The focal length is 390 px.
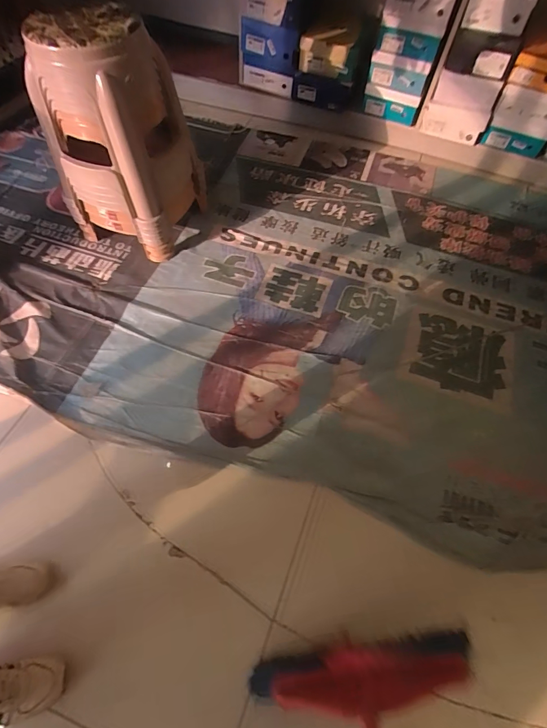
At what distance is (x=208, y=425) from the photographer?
106.4 cm

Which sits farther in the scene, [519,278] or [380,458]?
[519,278]

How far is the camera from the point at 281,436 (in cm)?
104.8

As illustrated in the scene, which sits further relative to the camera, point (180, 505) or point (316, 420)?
point (316, 420)

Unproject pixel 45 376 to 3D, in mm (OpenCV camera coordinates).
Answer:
(-672, 34, 1144)

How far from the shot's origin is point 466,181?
1600 millimetres

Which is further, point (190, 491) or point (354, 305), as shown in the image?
point (354, 305)

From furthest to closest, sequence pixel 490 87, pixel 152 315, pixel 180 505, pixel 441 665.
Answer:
pixel 490 87
pixel 152 315
pixel 180 505
pixel 441 665

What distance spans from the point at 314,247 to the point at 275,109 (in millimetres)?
897

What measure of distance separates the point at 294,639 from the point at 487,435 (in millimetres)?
698

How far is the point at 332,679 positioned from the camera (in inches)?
27.68

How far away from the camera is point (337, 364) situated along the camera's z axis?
1145 millimetres

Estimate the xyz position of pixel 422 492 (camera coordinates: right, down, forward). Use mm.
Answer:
(377, 326, 989)

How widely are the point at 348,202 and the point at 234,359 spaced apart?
0.851 meters

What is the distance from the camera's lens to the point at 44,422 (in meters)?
1.072

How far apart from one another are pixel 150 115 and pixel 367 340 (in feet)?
2.969

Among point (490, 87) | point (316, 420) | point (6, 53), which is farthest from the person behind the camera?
point (6, 53)

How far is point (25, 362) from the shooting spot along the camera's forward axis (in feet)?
3.833

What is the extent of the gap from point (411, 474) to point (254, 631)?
1.698ft

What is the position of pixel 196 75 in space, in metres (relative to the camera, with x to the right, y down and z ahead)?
(-0.379, -1.421, 1.846)

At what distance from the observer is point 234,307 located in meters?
1.264

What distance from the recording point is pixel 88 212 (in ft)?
4.208

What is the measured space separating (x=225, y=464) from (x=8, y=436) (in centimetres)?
59.6
